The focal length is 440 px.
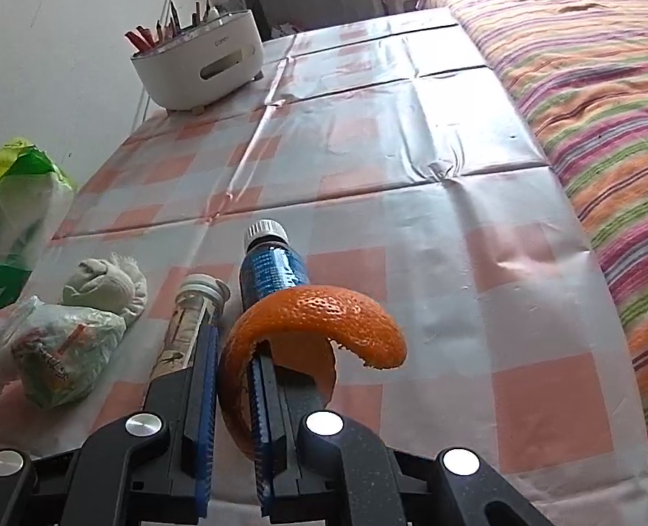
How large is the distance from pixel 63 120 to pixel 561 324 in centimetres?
90.1

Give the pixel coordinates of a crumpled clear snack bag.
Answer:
[54, 351]

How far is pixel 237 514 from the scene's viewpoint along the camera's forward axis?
0.590ft

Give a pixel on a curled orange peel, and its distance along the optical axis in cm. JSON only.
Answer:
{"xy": [319, 322], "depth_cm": 10.6}

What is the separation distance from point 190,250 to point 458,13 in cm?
80.5

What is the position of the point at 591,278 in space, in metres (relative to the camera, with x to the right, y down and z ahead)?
(0.165, 0.012, 0.233)

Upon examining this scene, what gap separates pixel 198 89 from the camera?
0.61m

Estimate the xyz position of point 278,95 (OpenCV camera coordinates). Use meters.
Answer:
(-0.059, -0.239, 0.600)

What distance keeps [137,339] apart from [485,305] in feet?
0.75

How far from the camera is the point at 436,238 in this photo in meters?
0.30

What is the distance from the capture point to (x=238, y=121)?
0.56m

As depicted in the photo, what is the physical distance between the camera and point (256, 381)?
0.304 ft

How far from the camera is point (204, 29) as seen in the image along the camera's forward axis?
60.8 cm

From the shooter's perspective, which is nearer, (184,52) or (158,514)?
(158,514)

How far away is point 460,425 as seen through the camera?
0.19m

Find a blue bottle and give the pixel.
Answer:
(273,265)

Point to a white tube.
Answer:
(190, 329)

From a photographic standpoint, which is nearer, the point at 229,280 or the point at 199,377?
the point at 199,377

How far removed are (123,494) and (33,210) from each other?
7.26 inches

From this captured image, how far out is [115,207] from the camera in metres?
0.46

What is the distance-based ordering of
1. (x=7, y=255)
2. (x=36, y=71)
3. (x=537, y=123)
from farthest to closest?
(x=36, y=71)
(x=537, y=123)
(x=7, y=255)
